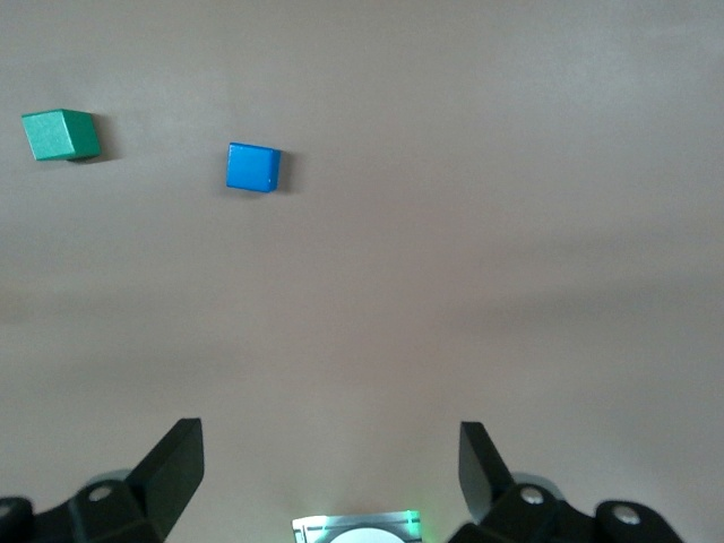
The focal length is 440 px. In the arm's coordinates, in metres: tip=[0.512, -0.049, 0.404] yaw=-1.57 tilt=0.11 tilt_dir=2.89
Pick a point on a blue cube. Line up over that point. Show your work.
Blue cube: at (253, 167)
Going straight down, the gripper lands at: (362, 248)
Error right in the image ≈ -0.118 m
Error up in the image ≈ 0.102 m
Image right, in the arm's axes = (cos(yaw), sin(yaw)) = (cos(-1.57), sin(-1.57)) = (0.001, -1.000)
Image up, in the arm's axes = (-sin(yaw), cos(yaw)) = (1.000, 0.001)
Move = error right * image right + error up * image up = -0.118 * (0.001, -1.000) + 0.102 * (1.000, 0.001) = (0.102, 0.118) m
Goal = tip + move = (0.512, -0.049) + (0.102, 0.118) = (0.614, 0.069) m
Distance to move = sqrt(0.102^2 + 0.118^2) = 0.156 m
Lined up before the move (within 0.02 m)? 0.156 >= 0.02, so no
